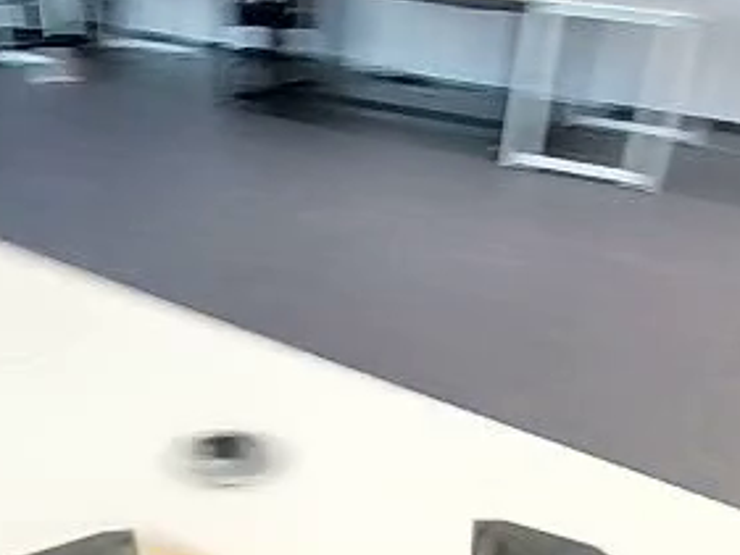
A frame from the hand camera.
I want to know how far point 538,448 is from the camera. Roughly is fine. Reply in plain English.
As far as I can tell, point 538,448 is 427 millimetres from the camera.
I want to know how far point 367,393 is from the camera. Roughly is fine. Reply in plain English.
As far as I can tell, point 367,393 is 469 millimetres from the camera.
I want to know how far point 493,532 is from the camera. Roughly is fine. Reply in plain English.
As far as I can tell, point 493,532 is 91 millimetres from the camera.
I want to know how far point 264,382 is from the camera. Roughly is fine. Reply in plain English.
As far as I can tell, point 264,382 is 472 millimetres from the camera.
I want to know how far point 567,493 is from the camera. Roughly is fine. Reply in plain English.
As far as I can tell, point 567,493 is 393 millimetres from the camera.
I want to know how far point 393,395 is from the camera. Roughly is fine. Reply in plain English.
As far as I can tell, point 393,395 is 467 millimetres from the camera.
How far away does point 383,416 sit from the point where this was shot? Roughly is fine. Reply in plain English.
The z-distance from the camera to point 383,416 is 446 millimetres.
